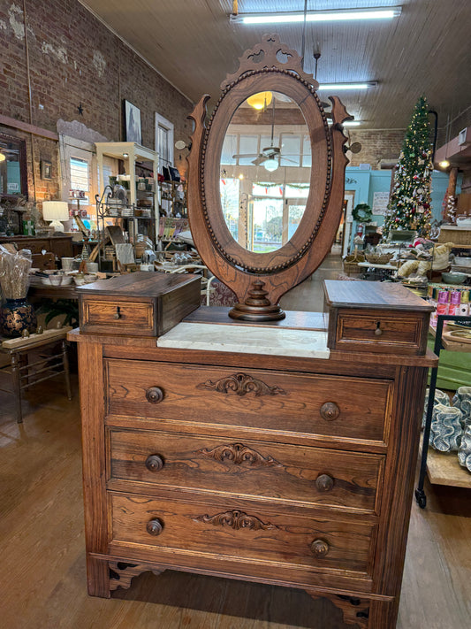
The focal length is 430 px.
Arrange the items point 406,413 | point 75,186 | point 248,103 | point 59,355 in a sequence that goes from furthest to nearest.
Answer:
point 75,186, point 59,355, point 248,103, point 406,413

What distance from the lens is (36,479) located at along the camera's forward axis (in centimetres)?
232

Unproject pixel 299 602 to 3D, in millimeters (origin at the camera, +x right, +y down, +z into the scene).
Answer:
(244, 1105, 1634)

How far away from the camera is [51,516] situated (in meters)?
2.04

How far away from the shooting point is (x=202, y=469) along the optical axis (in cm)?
143

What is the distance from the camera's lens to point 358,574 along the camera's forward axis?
1.40 m

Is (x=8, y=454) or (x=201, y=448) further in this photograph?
(x=8, y=454)

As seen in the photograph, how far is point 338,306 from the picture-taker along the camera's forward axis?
4.05 feet

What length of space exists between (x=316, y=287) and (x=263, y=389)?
856 centimetres

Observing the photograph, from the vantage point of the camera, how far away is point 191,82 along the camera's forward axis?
32.9 feet

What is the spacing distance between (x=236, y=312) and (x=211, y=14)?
6.92 m

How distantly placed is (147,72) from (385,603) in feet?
32.1

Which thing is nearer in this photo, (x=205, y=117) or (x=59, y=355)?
(x=205, y=117)

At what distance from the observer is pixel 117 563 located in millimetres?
1563

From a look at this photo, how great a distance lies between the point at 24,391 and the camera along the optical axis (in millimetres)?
3551

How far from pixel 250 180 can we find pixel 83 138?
20.3 feet

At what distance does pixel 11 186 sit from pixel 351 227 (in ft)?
40.9

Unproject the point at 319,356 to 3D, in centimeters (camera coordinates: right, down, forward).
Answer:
(25, 13, 127)

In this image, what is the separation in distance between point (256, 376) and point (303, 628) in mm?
954

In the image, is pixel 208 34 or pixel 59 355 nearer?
pixel 59 355

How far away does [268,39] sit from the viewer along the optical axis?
1435mm

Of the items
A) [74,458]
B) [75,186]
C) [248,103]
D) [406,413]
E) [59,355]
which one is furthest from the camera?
[75,186]

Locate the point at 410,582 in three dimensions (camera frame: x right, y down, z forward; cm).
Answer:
(70, 107, 171)
